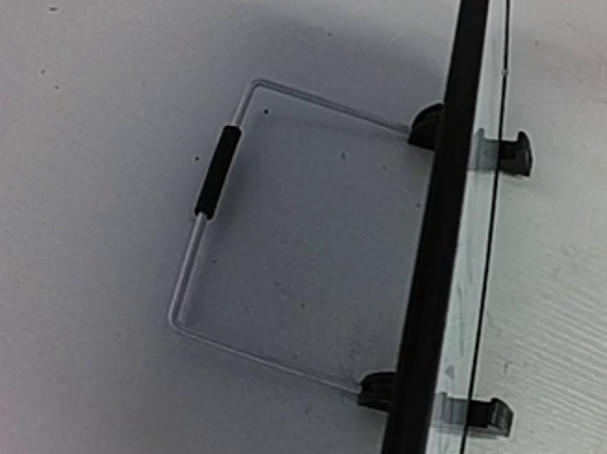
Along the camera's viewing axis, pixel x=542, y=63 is 0.411 meters out.
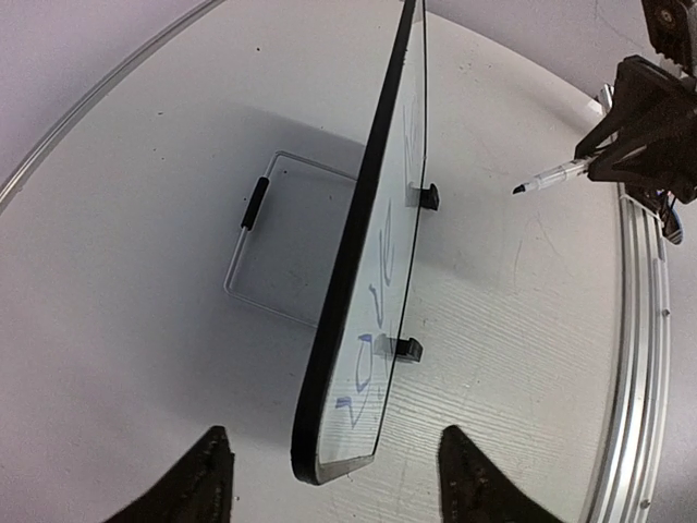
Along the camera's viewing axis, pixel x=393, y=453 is 0.266 meters out.
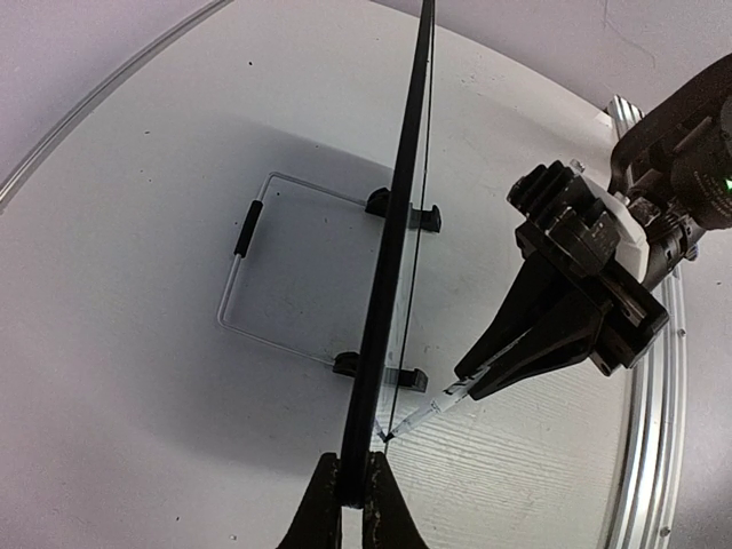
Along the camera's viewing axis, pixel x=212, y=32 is 0.479 meters out.
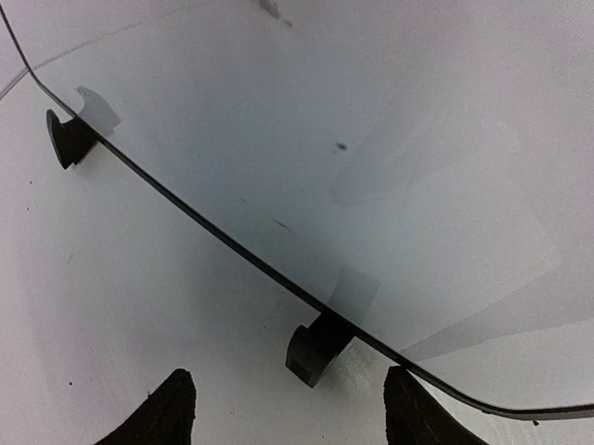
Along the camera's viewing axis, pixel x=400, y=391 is 0.082 meters out.
